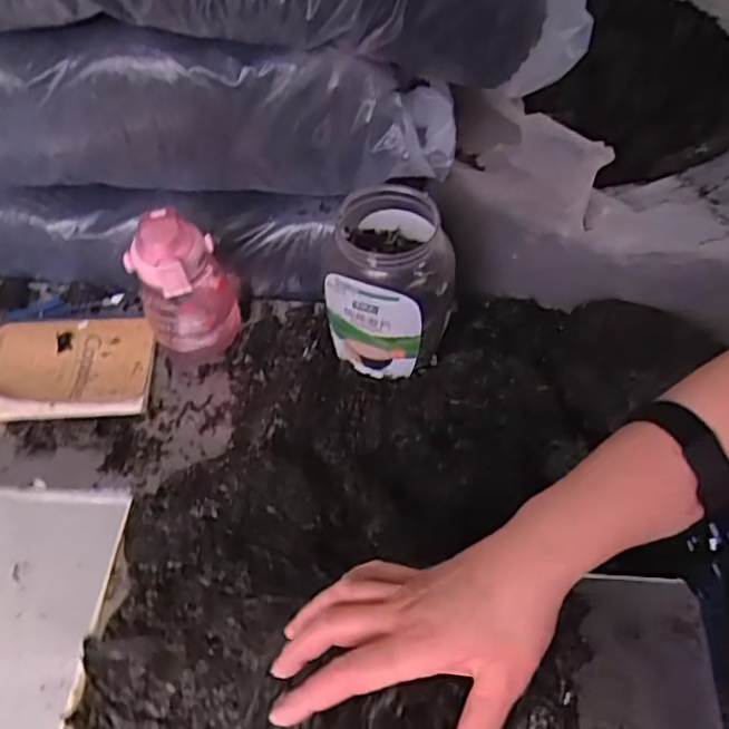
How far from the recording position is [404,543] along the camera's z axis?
676 millimetres

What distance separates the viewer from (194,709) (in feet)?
1.834

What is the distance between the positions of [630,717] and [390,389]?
0.423 m

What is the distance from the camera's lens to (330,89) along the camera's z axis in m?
0.724

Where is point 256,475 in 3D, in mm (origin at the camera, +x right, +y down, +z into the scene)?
(-115, 118, 728)

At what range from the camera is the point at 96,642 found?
0.590 m

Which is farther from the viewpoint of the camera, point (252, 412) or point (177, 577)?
point (252, 412)

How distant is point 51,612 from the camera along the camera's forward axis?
67.2cm

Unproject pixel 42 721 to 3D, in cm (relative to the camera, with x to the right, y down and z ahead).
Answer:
(-29.3, 32.6, 62.4)

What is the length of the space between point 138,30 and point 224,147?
0.485 feet

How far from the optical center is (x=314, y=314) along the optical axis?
0.883m

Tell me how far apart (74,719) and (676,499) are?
0.560 m

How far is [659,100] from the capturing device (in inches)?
37.02

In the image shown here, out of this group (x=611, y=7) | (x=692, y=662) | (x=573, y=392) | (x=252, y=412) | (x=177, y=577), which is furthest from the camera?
(x=611, y=7)

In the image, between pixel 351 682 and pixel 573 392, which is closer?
pixel 351 682

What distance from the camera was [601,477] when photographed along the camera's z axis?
39.4cm

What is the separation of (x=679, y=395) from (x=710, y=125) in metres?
0.628

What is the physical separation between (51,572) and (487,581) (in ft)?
1.676

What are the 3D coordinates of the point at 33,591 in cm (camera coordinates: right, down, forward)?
(-33.1, 22.7, 68.6)

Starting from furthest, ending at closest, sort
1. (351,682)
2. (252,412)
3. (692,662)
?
(252,412) → (692,662) → (351,682)

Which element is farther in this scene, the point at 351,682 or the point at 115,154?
the point at 115,154

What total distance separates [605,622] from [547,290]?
447 millimetres

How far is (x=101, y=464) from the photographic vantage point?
0.780 metres
